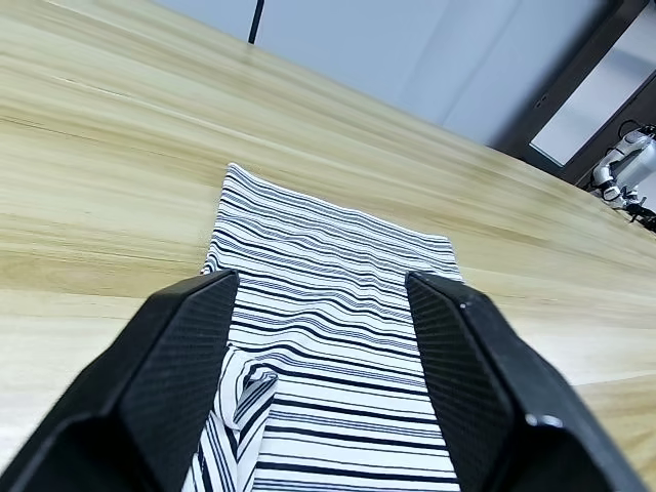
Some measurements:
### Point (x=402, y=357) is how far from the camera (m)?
~0.258 m

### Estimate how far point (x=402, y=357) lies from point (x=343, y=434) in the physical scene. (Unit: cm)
~8.5 cm

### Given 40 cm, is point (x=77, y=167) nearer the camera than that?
yes

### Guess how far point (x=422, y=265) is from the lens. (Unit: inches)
~14.6 in

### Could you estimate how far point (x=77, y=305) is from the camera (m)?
~0.186 m

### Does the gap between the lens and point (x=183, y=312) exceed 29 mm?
yes

